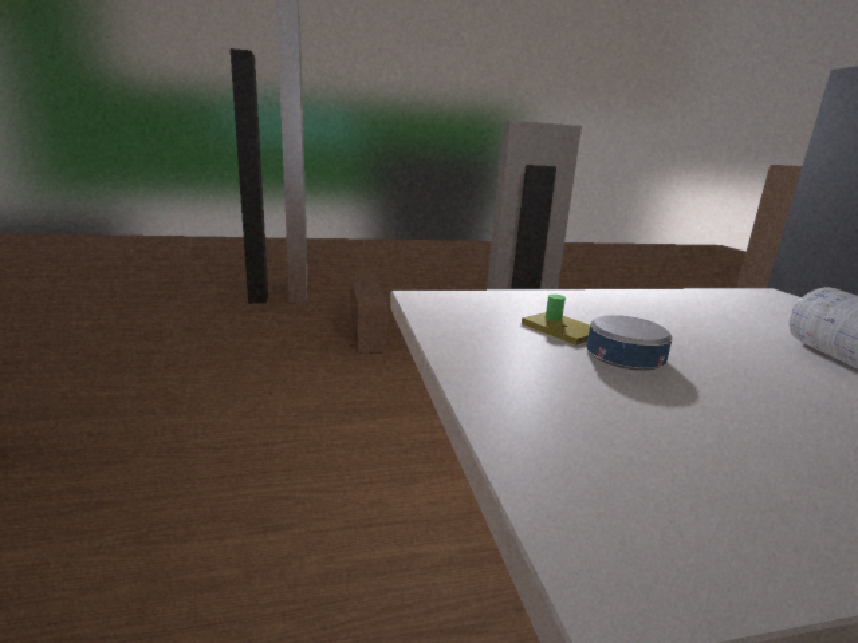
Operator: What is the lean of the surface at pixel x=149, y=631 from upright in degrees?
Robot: around 90°
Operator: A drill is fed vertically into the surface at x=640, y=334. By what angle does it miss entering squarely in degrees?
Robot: around 2°
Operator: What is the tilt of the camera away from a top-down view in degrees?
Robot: around 70°
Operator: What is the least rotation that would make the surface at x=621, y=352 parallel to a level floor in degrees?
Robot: around 90°
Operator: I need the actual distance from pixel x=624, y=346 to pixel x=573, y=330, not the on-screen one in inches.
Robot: around 4 inches
